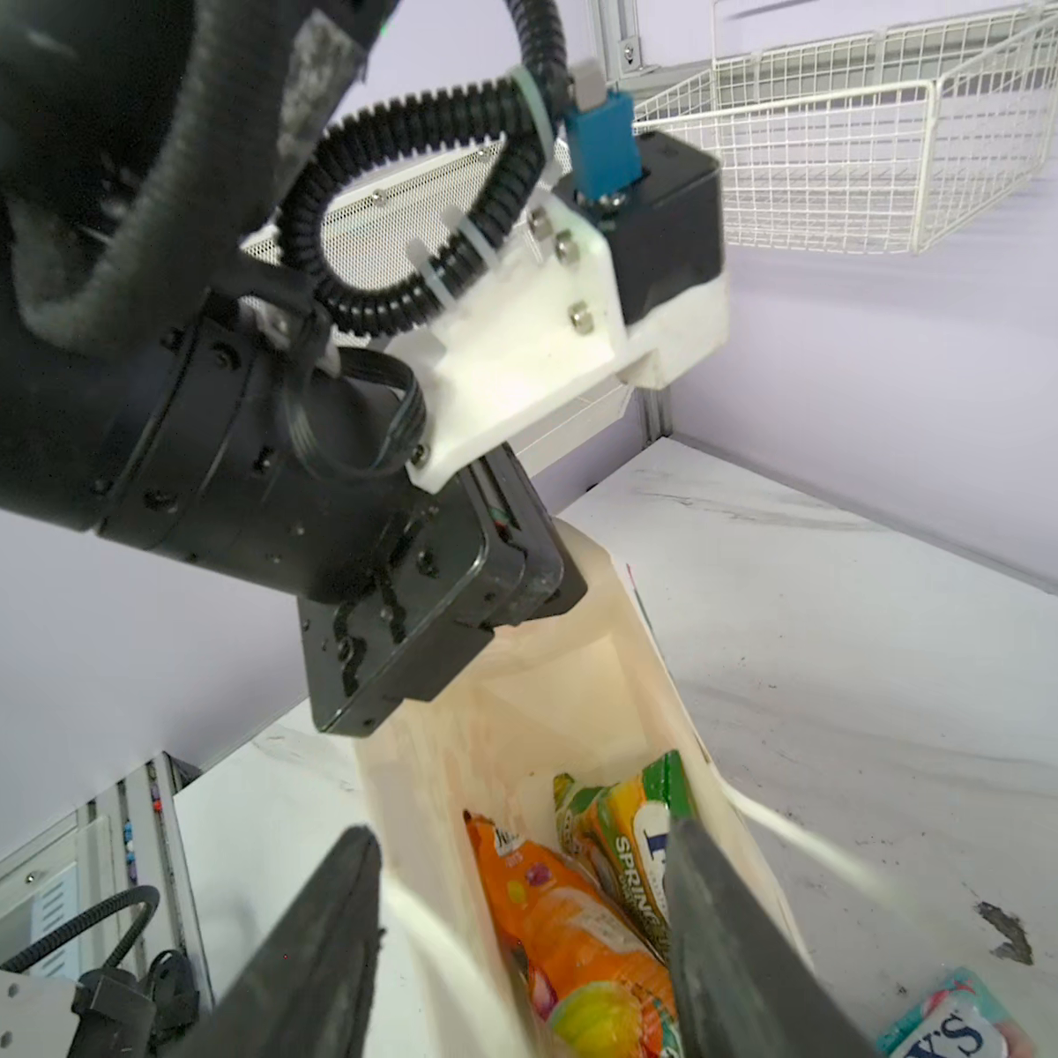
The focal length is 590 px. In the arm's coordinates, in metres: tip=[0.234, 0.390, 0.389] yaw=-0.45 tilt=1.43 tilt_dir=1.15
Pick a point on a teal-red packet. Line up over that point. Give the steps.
Teal-red packet: at (956, 1023)
Going straight down, the gripper lands: below the picture
Error right in the picture ≈ 0.159 m
Error up in the picture ≈ 0.062 m
Picture right, in the arm's axes = (cos(yaw), sin(yaw)) = (cos(-0.45), sin(-0.45)) = (0.900, -0.435)
Picture up, in the arm's axes = (-sin(yaw), cos(yaw)) = (0.435, 0.900)
Move = error right × picture right + error up × picture up = 0.159 × (0.900, -0.435) + 0.062 × (0.435, 0.900) = (0.170, -0.013) m
Target = tip + move = (0.234, 0.390) + (0.170, -0.013) = (0.404, 0.377) m
Distance to move = √(0.170² + (-0.013)²) = 0.170 m
Lined up before moving (within 0.02 m)? 0.170 ≥ 0.02, so no
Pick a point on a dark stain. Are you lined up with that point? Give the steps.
Dark stain: at (1009, 923)
Going straight down, the gripper lands: below the picture
Error right in the picture ≈ 0.219 m
Error up in the picture ≈ 0.109 m
Picture right, in the arm's axes = (cos(yaw), sin(yaw)) = (cos(-0.45), sin(-0.45)) = (0.900, -0.435)
Picture up, in the arm's axes = (-sin(yaw), cos(yaw)) = (0.435, 0.900)
Move = error right × picture right + error up × picture up = 0.219 × (0.900, -0.435) + 0.109 × (0.435, 0.900) = (0.245, 0.003) m
Target = tip + move = (0.234, 0.390) + (0.245, 0.003) = (0.479, 0.393) m
Distance to move = √(0.245² + 0.003²) = 0.245 m
Lined up (within 0.02 m)? 0.245 ≥ 0.02, so no
